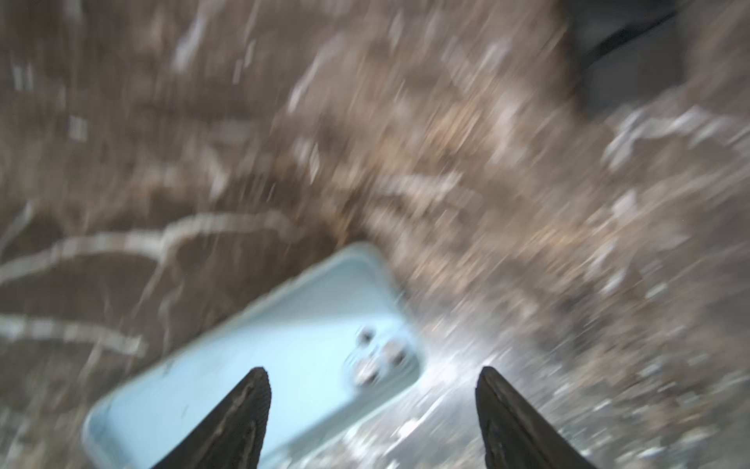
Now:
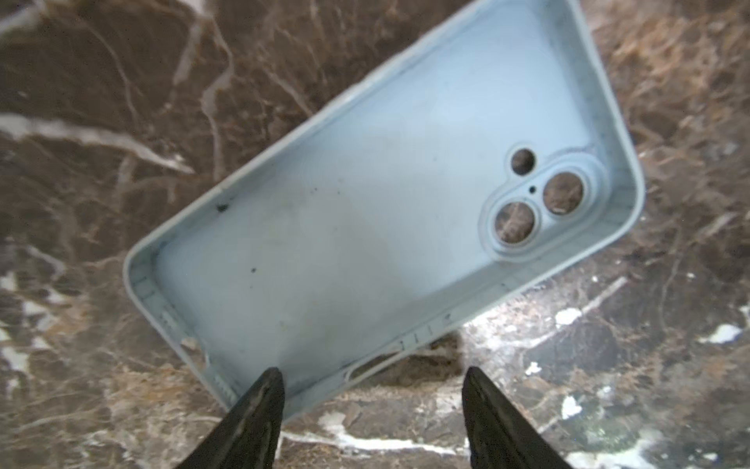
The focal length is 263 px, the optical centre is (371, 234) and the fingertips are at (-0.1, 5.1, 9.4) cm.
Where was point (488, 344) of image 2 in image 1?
[358, 452]
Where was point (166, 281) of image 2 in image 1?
[114, 424]
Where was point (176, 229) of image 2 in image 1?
[128, 390]
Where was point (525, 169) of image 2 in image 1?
[367, 341]
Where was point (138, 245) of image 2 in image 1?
[98, 403]
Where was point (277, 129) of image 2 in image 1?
[211, 320]
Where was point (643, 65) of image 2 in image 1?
[426, 283]
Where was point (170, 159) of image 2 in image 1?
[129, 348]
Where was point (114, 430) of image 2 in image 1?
out of view
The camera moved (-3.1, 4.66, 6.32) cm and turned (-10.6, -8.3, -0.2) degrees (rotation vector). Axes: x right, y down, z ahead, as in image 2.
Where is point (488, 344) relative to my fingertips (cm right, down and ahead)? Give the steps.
Match in image 1: (358, 452)
Lens distortion: small
Without the rotation = (358, 452) rotated by (10.6, 8.3, 0.2) degrees = (395, 381)
Shift in x = 395 - 488 = -93 px
Pixels from centre = 395 - 371 = 24 px
Depth = (focal length * move right - pixels from centre * move ahead) / shift = (263 * (-3.1) - 24 * 6.32) / (-93) = (-815.3 - 151.68) / (-93) = -966.98 / (-93) = 10.4 cm
Right of the camera ~ 4.6 cm
Down from the camera ~ 4.1 cm
Offset = (right, down, depth) - fingertips = (4.6, 4.1, 10.4) - (-0.1, 5.1, 9.4) = (4.7, -1.0, 1.0) cm
Between the fingers? maybe
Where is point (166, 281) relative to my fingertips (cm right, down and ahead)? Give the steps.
Match in image 1: (114, 424)
Lens distortion: small, but non-square pixels can throw off triangulation
Estimated depth ~ 9.2 cm
Right of the camera = (x - centre x) * depth / focal length = (166 - 371) * 9.2 / 263 = -7.2 cm
Down from the camera = (y - centre y) * depth / focal length = (281 - 234) * 9.2 / 263 = 1.6 cm
Offset = (right, down, depth) - fingertips = (-7.2, 1.6, 9.2) - (-0.1, 5.1, 9.4) = (-7.1, -3.5, -0.2) cm
Between the fingers? no
